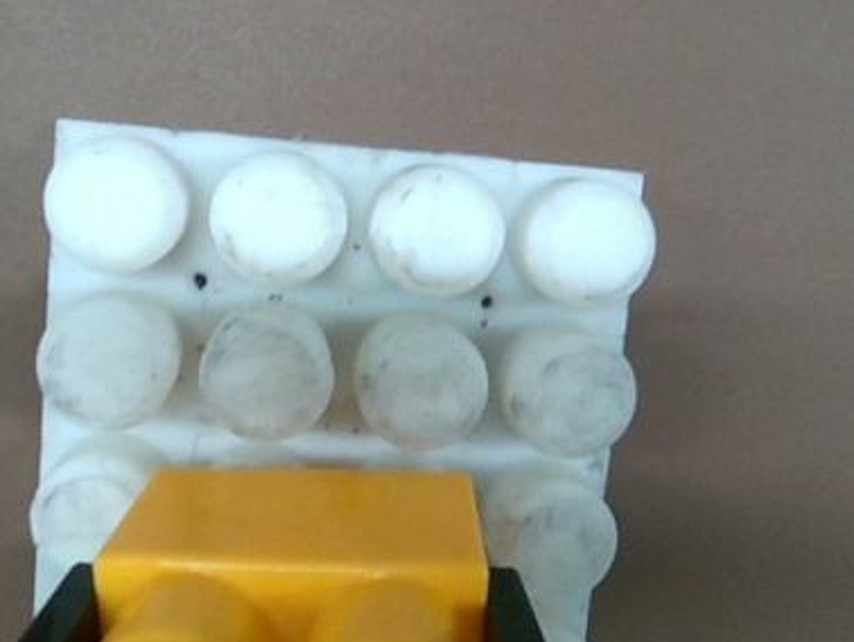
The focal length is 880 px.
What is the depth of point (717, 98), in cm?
20.2
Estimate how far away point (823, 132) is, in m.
0.20
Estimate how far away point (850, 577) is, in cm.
22.0
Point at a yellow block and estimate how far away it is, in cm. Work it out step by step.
Location: (301, 602)
Edges: (106, 624), (480, 639)
Apparent size = √((480 - 106)² + (639 - 624)²) = 374 px
Actual size ≈ 5.8 cm
Depth = focal length · actual size / apparent size = 880 · 5.8 / 374 = 13.6 cm
